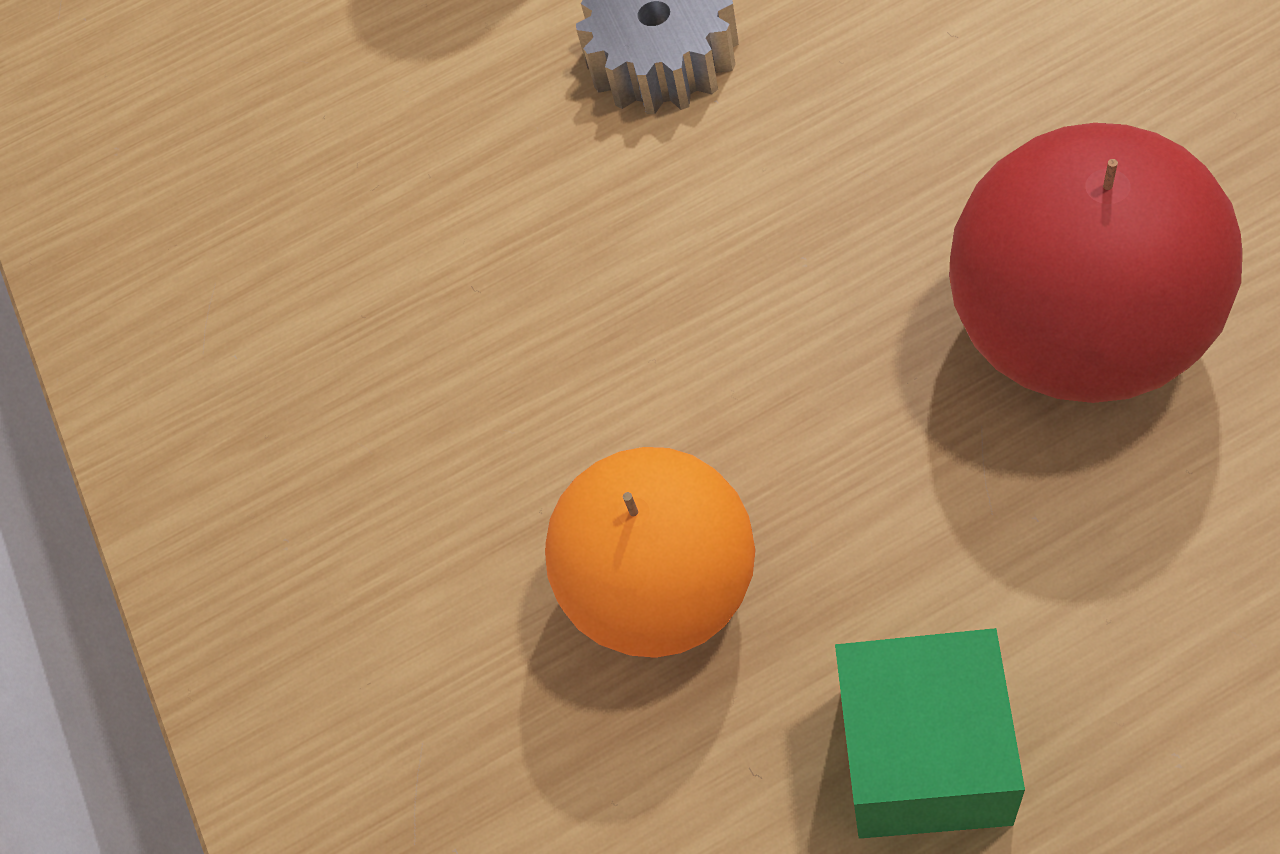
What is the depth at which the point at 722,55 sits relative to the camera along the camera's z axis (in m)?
0.509

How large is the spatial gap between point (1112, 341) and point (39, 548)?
424 millimetres

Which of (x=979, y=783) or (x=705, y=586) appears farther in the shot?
(x=705, y=586)

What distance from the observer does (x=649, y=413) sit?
455 millimetres

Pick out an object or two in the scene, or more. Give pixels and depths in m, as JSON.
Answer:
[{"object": "cube", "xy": [929, 734], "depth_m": 0.352}]

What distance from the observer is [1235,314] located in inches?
17.22

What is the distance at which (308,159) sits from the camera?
530 mm

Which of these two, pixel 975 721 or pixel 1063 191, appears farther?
pixel 1063 191

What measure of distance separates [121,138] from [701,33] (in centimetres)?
23.3

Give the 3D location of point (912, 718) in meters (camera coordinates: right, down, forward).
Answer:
(0.069, 0.074, 0.354)

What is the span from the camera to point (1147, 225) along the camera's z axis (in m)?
0.373

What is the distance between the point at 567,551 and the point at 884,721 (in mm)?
96

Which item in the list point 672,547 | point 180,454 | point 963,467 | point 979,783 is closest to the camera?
point 979,783

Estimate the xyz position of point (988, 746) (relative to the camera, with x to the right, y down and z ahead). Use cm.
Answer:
(8.6, 7.9, 34.8)

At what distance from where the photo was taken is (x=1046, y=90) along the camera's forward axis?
48.9cm

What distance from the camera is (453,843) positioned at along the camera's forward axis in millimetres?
401

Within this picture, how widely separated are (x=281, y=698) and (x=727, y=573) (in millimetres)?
149

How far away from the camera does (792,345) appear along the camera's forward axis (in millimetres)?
458
